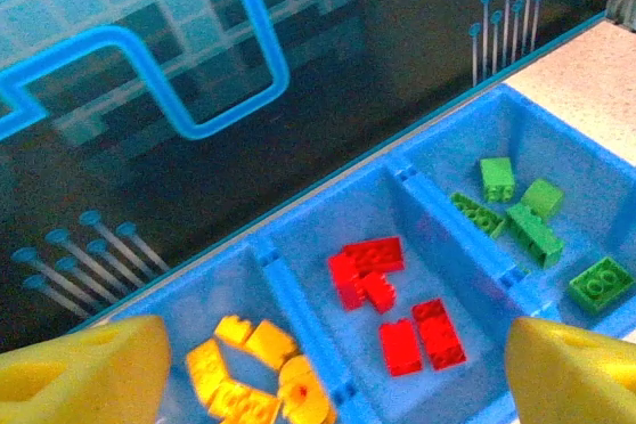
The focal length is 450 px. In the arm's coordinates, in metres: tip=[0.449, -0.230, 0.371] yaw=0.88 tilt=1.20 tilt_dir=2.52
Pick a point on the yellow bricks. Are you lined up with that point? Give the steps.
Yellow bricks: at (246, 406)
Where the gripper would land if lowered vertically: below the image
Offset right in the image: about -0.150 m
Offset up in the image: about 0.076 m
Image right, in the arm's axes = (cos(yaw), sin(yaw)) = (cos(0.88), sin(0.88)) = (0.637, 0.771)
Image up, in the arm's axes = (-sin(yaw), cos(yaw)) = (-0.771, 0.637)
Move = offset right * image right + offset up * image up = -0.150 * (0.637, 0.771) + 0.076 * (-0.771, 0.637) = (-0.154, -0.067) m
New position = tip + move = (0.449, -0.230) + (-0.154, -0.067) = (0.295, -0.297) m
Length of the move = sqrt((-0.154)^2 + (-0.067)^2) = 0.168 m
Lined up (within 0.02 m)? 0.168 >= 0.02, so no
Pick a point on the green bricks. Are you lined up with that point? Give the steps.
Green bricks: at (528, 226)
Where the gripper would land if lowered vertically: below the image
Offset right in the image: about 0.137 m
Offset up in the image: about 0.225 m
Image right, in the arm's axes = (cos(yaw), sin(yaw)) = (cos(0.88), sin(0.88)) = (0.637, 0.771)
Image up, in the arm's axes = (-sin(yaw), cos(yaw)) = (-0.771, 0.637)
Move = offset right * image right + offset up * image up = 0.137 * (0.637, 0.771) + 0.225 * (-0.771, 0.637) = (-0.086, 0.249) m
New position = tip + move = (0.449, -0.230) + (-0.086, 0.249) = (0.363, 0.019) m
Length of the move = sqrt((-0.086)^2 + 0.249^2) = 0.263 m
Lined up (within 0.02 m)? 0.263 >= 0.02, so no
